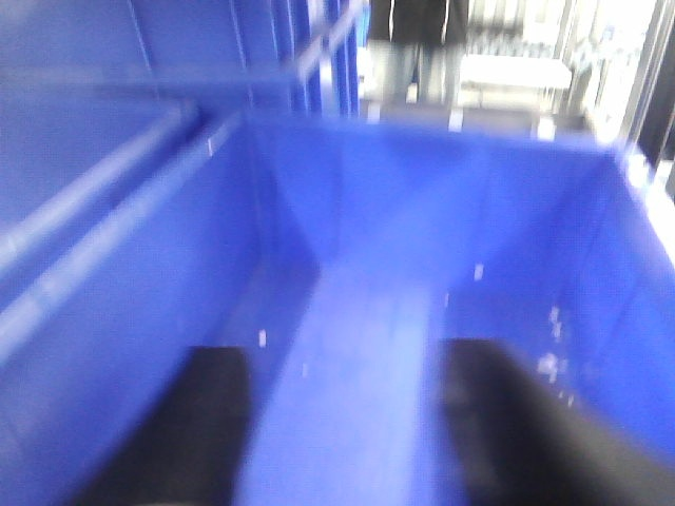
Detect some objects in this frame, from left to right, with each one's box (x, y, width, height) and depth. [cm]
blue plastic bin: [0, 116, 675, 389]; 54.5 cm
blue plastic bin: [0, 94, 199, 214]; 55.3 cm
blue plastic bin: [0, 0, 365, 115]; 49.6 cm

